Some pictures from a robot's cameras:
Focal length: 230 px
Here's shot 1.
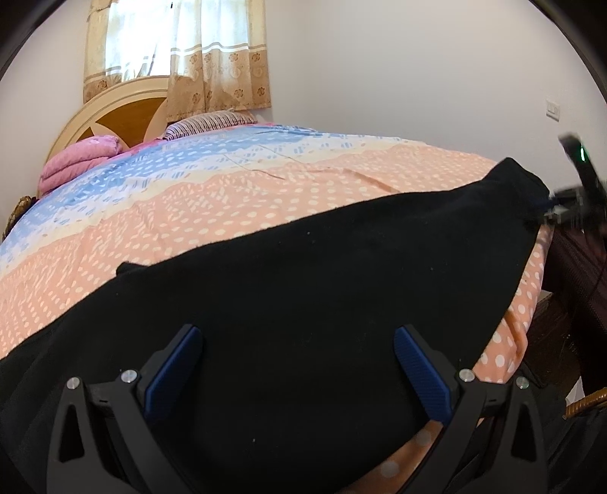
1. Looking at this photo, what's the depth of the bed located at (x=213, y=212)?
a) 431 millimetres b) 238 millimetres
b) 238 millimetres
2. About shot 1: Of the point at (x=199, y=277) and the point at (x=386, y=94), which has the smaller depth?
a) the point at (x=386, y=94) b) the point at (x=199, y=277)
b) the point at (x=199, y=277)
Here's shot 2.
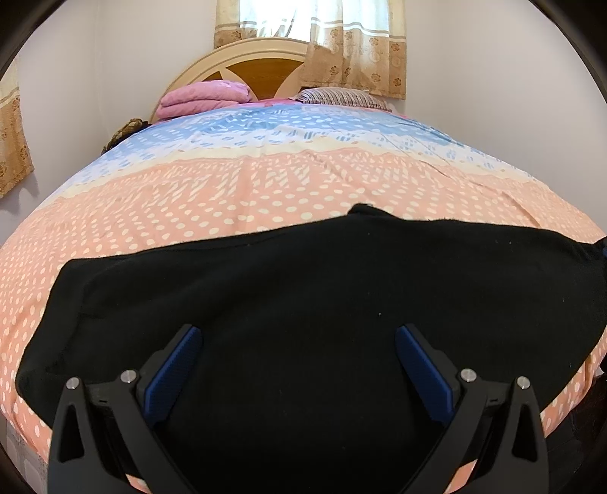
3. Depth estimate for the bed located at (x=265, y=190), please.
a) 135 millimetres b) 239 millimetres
b) 239 millimetres
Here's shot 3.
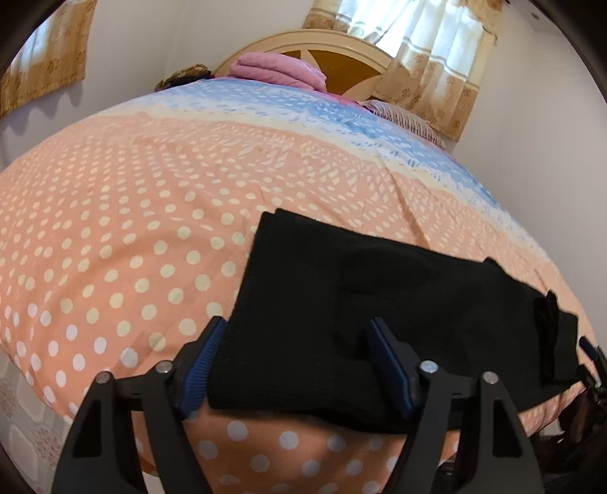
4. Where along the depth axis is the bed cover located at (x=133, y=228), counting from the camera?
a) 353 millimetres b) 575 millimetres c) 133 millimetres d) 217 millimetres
c) 133 millimetres
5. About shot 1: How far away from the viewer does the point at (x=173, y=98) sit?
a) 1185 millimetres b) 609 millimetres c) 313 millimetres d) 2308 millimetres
a) 1185 millimetres
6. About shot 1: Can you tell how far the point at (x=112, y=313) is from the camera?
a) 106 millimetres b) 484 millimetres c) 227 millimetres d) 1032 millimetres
a) 106 millimetres
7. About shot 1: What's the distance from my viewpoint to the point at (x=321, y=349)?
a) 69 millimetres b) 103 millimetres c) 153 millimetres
b) 103 millimetres
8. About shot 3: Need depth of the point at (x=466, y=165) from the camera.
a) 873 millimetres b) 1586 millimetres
b) 1586 millimetres
